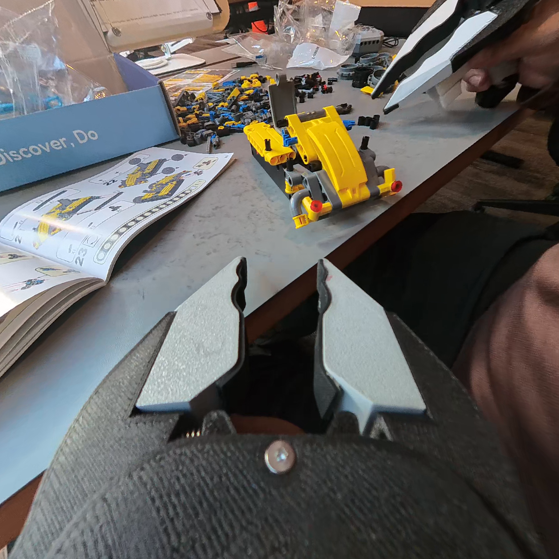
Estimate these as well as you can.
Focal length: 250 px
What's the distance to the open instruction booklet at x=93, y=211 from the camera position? 0.204 metres
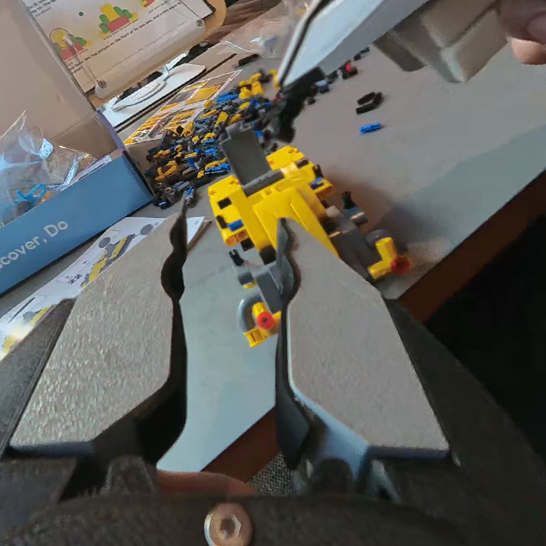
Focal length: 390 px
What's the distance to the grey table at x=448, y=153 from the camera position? 0.263 metres
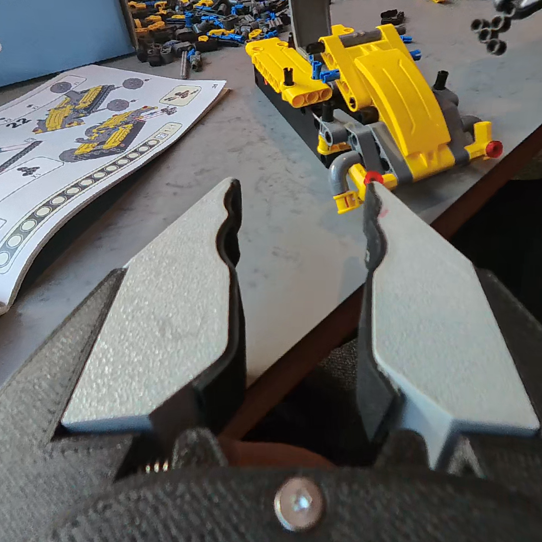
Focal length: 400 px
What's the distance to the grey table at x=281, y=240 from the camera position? 0.178 metres
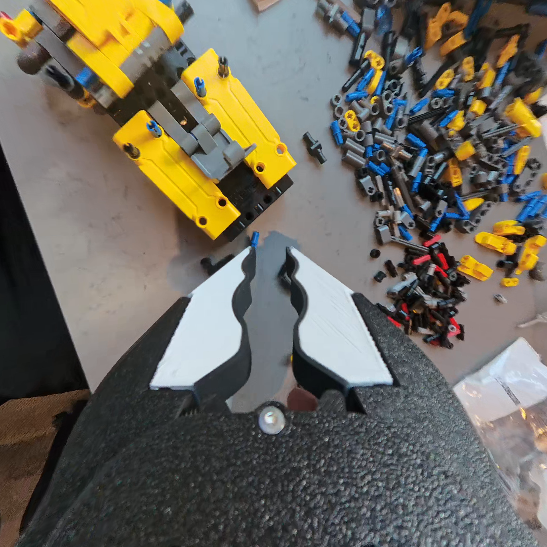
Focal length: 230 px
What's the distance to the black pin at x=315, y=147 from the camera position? 0.164 metres
